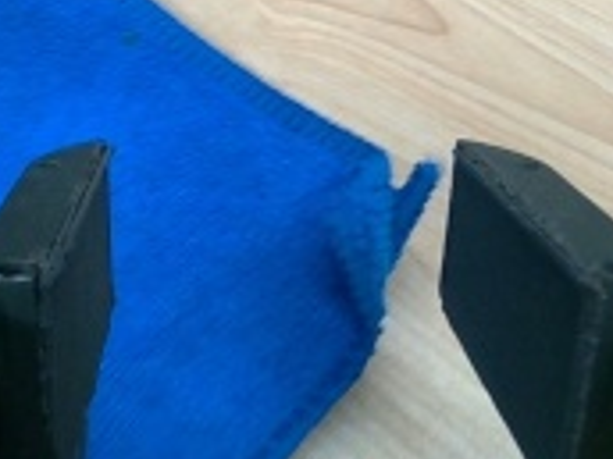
Prompt: How far would I have to move to get from the spot at pixel column 561, row 318 to the spot at pixel column 286, row 169 in a straight line, in centimetres? No need to be exact.
Response: Approximately 9 centimeters.

Prompt: depth from camera for the spot at pixel column 208, row 282
[centimetres] No need to be exact.
Response: Approximately 15 centimeters.

Prompt: So which is further, the spot at pixel column 286, row 169 or the spot at pixel column 37, row 357?
Response: The spot at pixel column 286, row 169.

